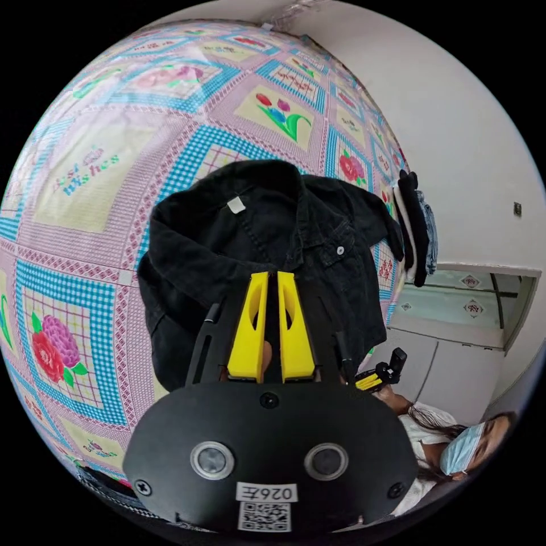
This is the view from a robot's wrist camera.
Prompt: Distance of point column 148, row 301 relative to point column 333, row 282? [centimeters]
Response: Somewhere around 29.4 cm.

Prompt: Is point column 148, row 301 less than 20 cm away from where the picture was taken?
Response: yes

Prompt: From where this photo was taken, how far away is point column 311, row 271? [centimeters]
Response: 26.5 cm, roughly.

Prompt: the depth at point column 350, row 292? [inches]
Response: I'd estimate 13.0 in.

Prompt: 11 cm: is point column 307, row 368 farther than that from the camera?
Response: no

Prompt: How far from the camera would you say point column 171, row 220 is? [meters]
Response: Looks like 0.140 m.

